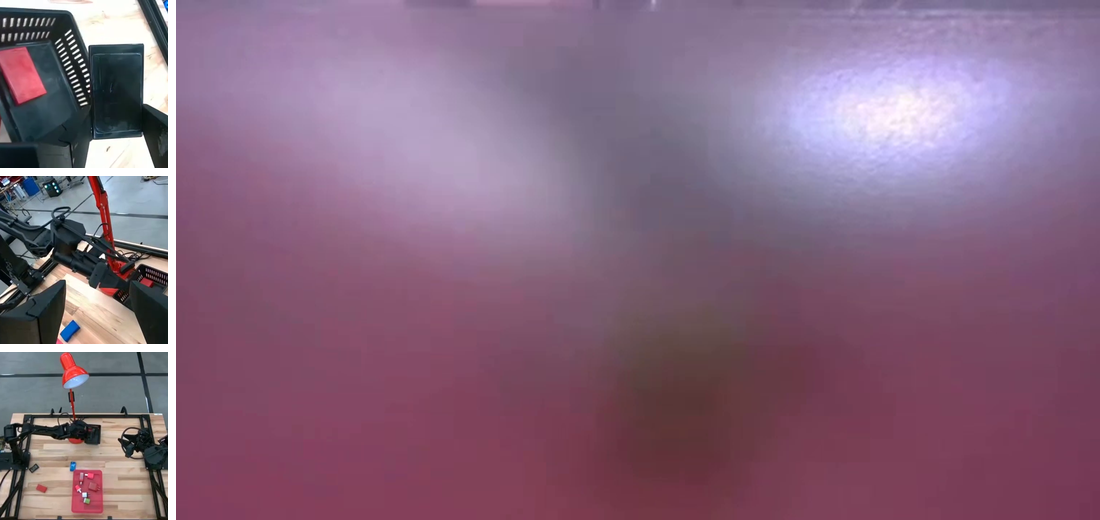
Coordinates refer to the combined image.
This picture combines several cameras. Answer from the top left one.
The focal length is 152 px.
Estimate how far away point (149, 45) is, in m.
0.417
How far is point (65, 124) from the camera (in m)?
0.073
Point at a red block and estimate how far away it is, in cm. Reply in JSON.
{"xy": [18, 74], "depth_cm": 16.7}
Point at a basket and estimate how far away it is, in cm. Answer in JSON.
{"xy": [23, 28], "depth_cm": 17.3}
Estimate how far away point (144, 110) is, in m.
0.096
